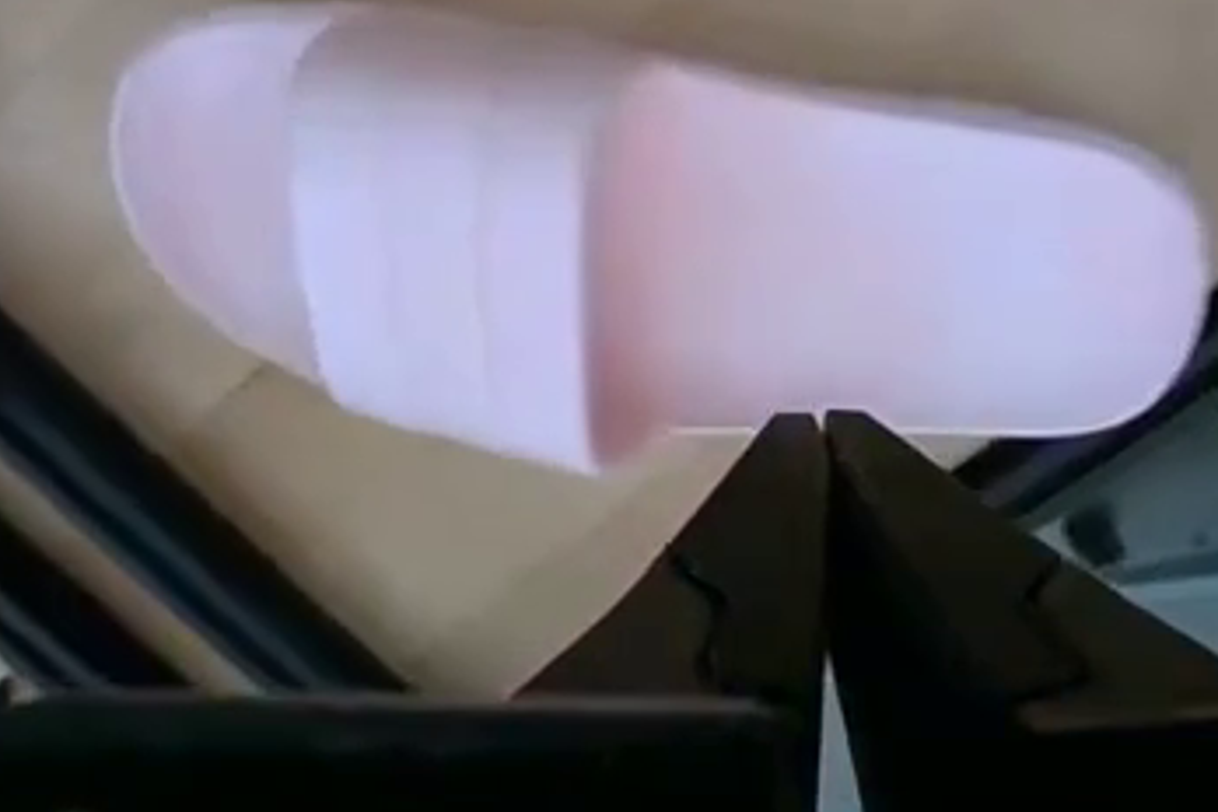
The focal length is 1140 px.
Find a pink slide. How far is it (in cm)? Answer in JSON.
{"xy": [586, 246], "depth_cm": 23.3}
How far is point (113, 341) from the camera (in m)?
0.309
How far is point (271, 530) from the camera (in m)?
0.327
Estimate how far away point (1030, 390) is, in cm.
26.2
